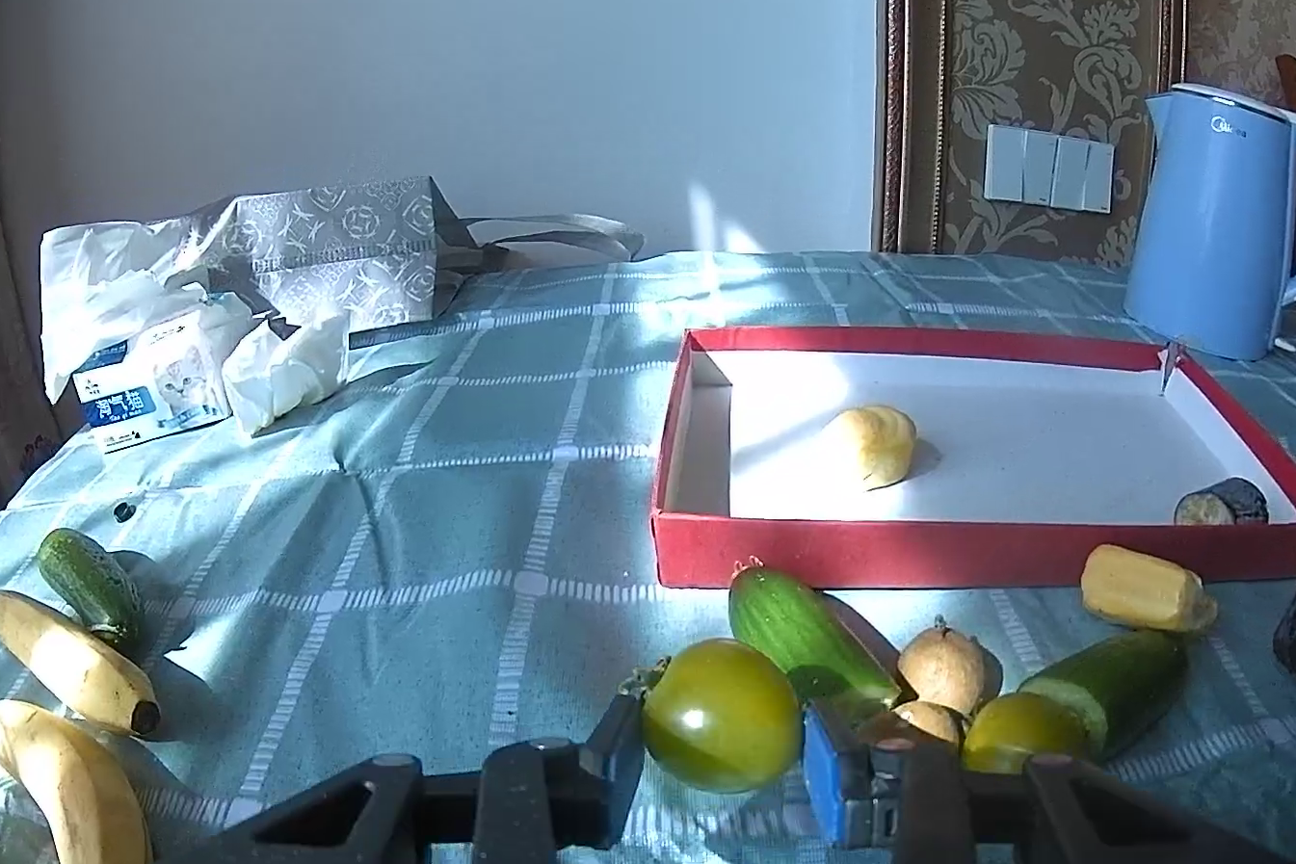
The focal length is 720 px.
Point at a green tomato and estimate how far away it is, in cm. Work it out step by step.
Location: (723, 714)
Edge pixels: (722, 639), (722, 793)
Apparent size = 793 - 639 = 154 px
True size ≈ 3.2 cm
Distance = focal length × true size / apparent size = 720 × 3.2 / 154 = 15.0 cm
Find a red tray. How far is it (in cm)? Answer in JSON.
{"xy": [991, 555], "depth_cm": 25.4}
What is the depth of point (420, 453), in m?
0.36
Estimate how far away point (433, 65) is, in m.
0.64
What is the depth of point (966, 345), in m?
0.40
